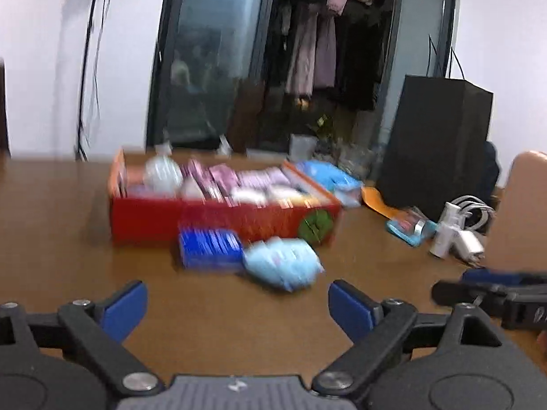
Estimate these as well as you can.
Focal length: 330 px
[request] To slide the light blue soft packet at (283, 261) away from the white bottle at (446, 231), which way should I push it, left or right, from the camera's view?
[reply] left
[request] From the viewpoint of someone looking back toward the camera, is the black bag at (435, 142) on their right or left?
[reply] left
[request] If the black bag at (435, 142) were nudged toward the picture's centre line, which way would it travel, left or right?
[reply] left
